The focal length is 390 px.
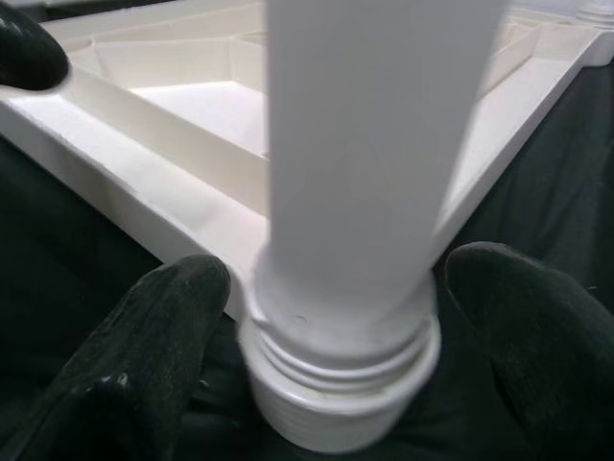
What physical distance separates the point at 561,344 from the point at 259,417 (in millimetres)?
79

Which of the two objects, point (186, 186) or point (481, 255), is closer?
point (481, 255)

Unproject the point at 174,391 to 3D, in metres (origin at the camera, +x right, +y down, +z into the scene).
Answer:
(-0.022, 0.028, 0.065)

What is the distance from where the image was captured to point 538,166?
233 millimetres

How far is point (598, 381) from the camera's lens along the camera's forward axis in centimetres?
5.7

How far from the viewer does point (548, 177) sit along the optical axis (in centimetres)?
22.6

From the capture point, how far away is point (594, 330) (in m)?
0.061

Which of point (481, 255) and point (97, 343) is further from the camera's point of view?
point (481, 255)

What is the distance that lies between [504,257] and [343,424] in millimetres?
52

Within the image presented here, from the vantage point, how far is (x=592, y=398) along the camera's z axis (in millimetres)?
58

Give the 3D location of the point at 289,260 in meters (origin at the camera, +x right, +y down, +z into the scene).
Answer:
(-0.004, 0.007, 0.082)

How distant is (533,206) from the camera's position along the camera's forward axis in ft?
0.658

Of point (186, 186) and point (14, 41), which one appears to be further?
point (186, 186)

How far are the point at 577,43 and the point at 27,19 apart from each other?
1.442 ft

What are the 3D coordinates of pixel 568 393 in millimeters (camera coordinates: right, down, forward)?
(42, 27, 62)

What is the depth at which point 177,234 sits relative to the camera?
0.127 meters

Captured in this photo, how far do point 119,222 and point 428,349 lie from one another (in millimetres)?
128

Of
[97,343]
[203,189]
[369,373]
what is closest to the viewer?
[97,343]

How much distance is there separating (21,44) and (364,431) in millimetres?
131

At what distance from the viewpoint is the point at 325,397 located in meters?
0.087

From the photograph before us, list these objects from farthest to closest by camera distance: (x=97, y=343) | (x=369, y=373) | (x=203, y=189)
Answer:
1. (x=203, y=189)
2. (x=369, y=373)
3. (x=97, y=343)

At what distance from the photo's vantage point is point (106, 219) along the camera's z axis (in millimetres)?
169
